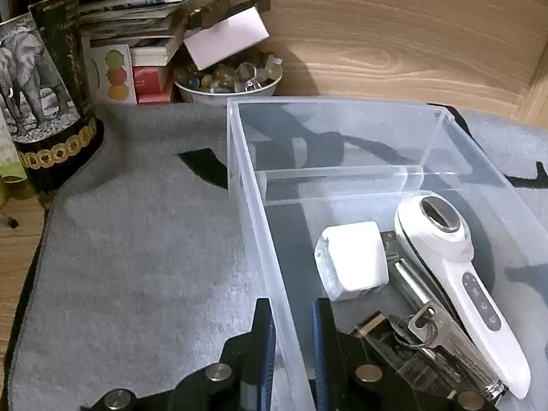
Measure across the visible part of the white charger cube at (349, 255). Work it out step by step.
True size ≈ 3.7 cm
Endpoints: (345, 224), (356, 295)
Apparent size = sqrt((356 - 345)^2 + (295 - 224)^2) = 72 px
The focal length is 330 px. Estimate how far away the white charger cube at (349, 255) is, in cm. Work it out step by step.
Distance = focal length * true size / apparent size = 330 * 3.7 / 72 = 17.0 cm
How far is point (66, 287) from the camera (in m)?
0.168
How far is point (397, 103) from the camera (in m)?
0.208
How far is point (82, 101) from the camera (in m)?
0.179
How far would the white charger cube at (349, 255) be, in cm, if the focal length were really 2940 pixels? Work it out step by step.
Distance = focal length * true size / apparent size = 2940 * 3.7 / 72 = 151.1 cm
